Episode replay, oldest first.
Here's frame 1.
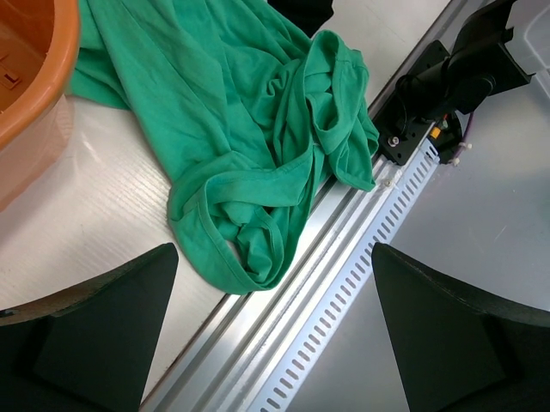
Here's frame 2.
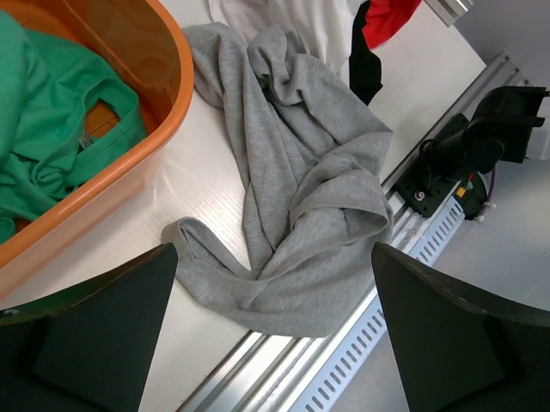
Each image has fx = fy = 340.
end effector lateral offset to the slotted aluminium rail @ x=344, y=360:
Right: 8.1 centimeters.
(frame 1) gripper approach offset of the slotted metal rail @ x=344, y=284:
10.2 centimeters.
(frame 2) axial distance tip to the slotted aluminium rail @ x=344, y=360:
3.4 centimeters.
